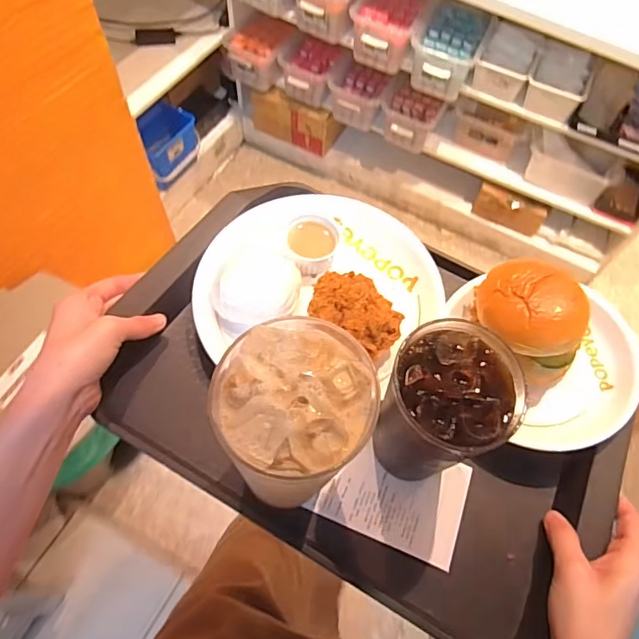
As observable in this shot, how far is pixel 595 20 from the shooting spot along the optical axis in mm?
1291

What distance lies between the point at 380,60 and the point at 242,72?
0.54m

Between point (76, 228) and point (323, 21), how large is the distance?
939mm

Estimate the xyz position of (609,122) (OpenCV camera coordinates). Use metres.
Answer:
(0.866, -0.588, 1.338)

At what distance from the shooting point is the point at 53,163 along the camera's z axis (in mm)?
1138

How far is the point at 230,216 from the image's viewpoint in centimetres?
48.7

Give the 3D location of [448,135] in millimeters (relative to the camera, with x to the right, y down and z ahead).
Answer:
(470, -666, 1678)

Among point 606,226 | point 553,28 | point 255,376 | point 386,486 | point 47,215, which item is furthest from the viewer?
point 606,226

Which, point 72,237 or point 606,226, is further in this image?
point 606,226

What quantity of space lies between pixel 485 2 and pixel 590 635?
155.8 cm

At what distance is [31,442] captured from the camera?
0.35 metres

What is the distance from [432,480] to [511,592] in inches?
3.65

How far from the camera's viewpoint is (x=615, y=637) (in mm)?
318

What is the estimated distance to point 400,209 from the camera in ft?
6.44

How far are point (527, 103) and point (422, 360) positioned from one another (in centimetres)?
138.7

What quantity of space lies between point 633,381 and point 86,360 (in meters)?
0.42

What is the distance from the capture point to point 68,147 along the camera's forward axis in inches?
45.07

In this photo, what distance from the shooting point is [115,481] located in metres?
1.39

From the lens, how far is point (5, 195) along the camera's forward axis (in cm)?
109.2

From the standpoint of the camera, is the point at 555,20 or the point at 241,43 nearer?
the point at 555,20

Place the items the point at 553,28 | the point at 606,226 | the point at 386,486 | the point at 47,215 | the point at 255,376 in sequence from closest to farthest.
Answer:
the point at 255,376 → the point at 386,486 → the point at 47,215 → the point at 553,28 → the point at 606,226

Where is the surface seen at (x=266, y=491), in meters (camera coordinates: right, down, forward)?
(-0.036, 0.126, 0.391)

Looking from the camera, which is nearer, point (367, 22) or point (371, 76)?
point (367, 22)
